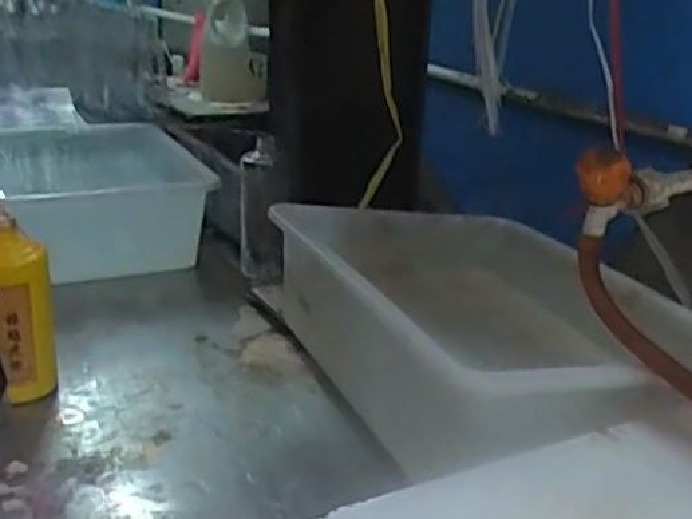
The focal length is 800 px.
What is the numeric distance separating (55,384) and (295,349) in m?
0.29

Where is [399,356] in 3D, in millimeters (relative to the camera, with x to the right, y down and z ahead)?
(46, 83, 688)

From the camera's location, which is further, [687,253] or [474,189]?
[474,189]

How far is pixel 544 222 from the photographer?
123.3cm

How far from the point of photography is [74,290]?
42.28 inches

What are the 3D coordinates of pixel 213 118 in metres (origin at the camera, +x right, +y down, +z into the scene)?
(-0.237, -0.253, 1.441)

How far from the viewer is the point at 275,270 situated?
112.3 cm

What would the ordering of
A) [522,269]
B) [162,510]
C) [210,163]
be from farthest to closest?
[210,163] → [522,269] → [162,510]

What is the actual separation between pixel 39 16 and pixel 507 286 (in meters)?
0.66

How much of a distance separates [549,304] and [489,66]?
1.257ft

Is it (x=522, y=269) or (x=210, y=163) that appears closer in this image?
(x=522, y=269)

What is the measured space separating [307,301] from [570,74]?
504mm

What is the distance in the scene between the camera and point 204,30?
1.44 meters

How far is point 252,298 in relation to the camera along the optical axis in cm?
111.8

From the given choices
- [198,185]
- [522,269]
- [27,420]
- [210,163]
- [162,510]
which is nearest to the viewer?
[162,510]

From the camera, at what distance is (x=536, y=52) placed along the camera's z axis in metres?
1.06

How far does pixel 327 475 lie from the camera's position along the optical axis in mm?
783

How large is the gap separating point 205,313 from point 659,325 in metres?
0.57

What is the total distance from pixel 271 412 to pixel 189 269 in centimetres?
37.9

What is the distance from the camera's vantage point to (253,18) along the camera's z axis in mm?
1499

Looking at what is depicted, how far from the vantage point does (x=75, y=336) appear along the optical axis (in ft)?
3.29

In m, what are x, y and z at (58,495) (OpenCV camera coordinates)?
(-0.258, 0.212, 0.726)

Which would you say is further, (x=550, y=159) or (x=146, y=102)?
(x=146, y=102)
